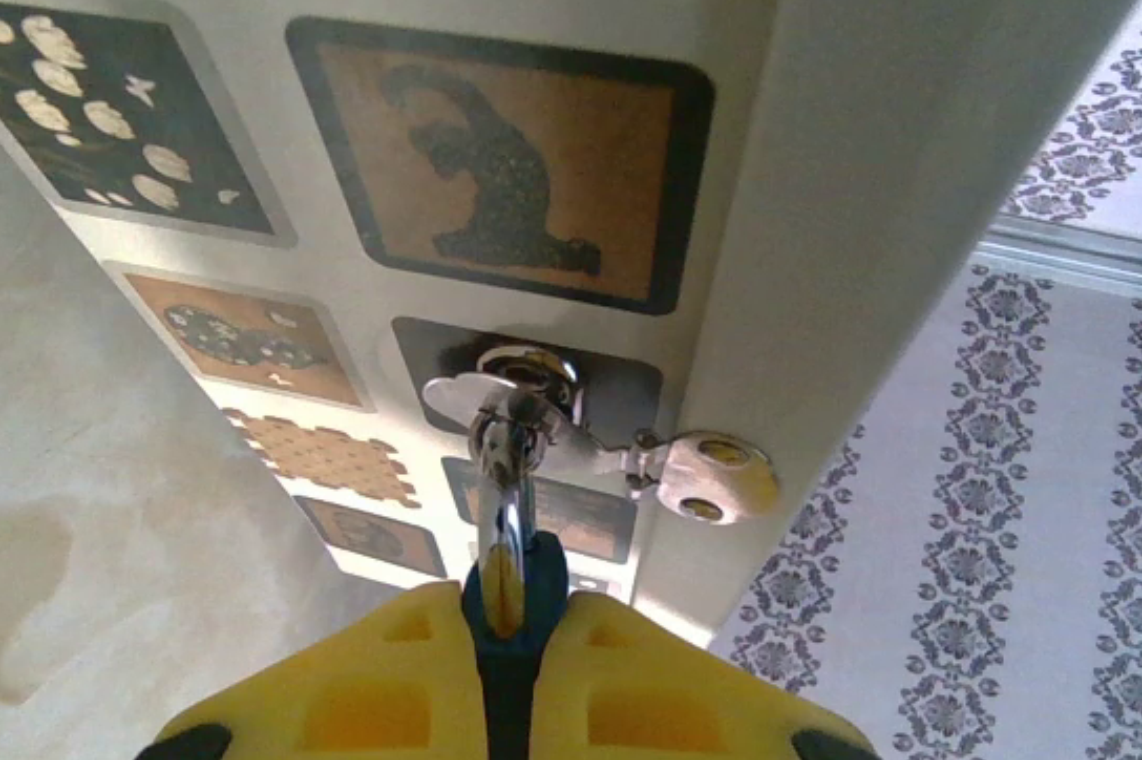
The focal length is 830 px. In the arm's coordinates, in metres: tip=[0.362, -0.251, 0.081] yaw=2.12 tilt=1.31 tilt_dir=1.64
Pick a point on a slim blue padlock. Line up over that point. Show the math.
Slim blue padlock: pixel (509, 637)
Spot straight below the gripper: (24, 486)
Error right in the image: about -0.004 m
Error up in the image: about 0.013 m, after correcting for the viewing angle (in raw pixels, the point is below the landing spot)
Image right, in the arm's axes = (cos(yaw), sin(yaw)) = (cos(2.12), sin(2.12)) = (-0.522, 0.853)
Image up, in the arm's axes = (-sin(yaw), cos(yaw)) = (-0.853, -0.522)
Move = error right * image right + error up * image up = -0.004 * (-0.522, 0.853) + 0.013 * (-0.853, -0.522) = (-0.009, -0.010) m
Target = tip + move = (0.362, -0.251) + (-0.009, -0.010) = (0.353, -0.261) m
Distance to move = sqrt((-0.009)^2 + (-0.010)^2) = 0.013 m
Lined up to begin with (within 0.02 m)? 0.013 < 0.02, so yes
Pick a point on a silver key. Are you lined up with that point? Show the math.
Silver key: pixel (506, 490)
Spot straight below the gripper: (24, 486)
Error right in the image: about 0.007 m
Error up in the image: about 0.023 m
Image right, in the arm's axes = (cos(yaw), sin(yaw)) = (cos(2.12), sin(2.12)) = (-0.522, 0.853)
Image up, in the arm's axes = (-sin(yaw), cos(yaw)) = (-0.853, -0.522)
Move = error right * image right + error up * image up = 0.007 * (-0.522, 0.853) + 0.023 * (-0.853, -0.522) = (-0.023, -0.006) m
Target = tip + move = (0.362, -0.251) + (-0.023, -0.006) = (0.339, -0.257) m
Distance to move = sqrt((-0.023)^2 + (-0.006)^2) = 0.024 m
Lined up (within 0.02 m)? 0.024 >= 0.02, so no
